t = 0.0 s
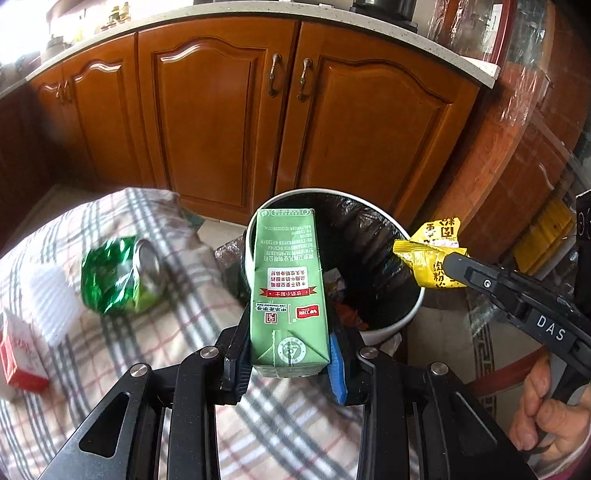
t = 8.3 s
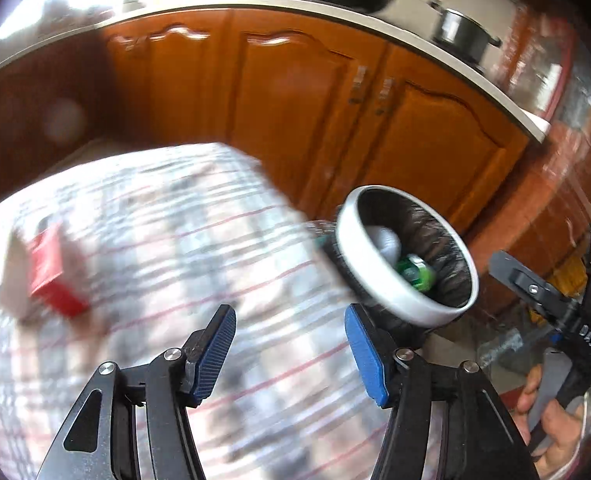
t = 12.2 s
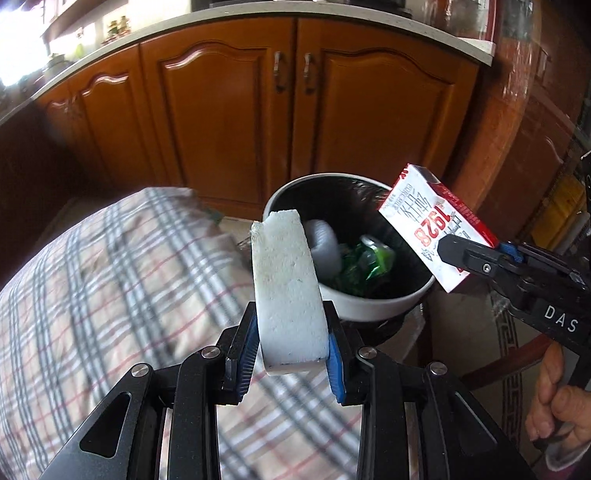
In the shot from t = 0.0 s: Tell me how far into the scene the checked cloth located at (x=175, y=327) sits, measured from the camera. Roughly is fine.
7 in
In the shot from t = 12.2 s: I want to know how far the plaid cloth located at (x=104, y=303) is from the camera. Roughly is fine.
8 in
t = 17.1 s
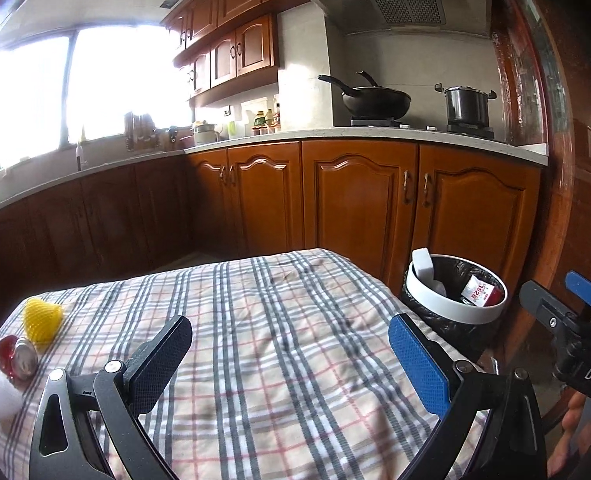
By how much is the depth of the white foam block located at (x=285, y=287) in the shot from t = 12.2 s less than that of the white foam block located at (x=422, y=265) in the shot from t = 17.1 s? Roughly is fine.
10 in
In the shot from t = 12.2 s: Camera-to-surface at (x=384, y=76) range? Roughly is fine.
17 in
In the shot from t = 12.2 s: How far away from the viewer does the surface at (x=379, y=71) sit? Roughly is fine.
17 in
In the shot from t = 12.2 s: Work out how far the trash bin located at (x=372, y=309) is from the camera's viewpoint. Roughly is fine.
7 in
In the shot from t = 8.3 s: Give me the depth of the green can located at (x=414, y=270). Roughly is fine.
12 in
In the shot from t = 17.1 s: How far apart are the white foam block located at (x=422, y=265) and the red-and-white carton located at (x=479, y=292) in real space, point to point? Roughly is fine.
6 in
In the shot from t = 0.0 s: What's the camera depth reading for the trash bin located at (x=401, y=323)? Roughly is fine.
7 in
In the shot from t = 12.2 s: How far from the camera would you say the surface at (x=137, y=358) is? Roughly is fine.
6 in
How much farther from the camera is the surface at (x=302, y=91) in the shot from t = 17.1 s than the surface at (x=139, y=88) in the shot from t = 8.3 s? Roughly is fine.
17 in
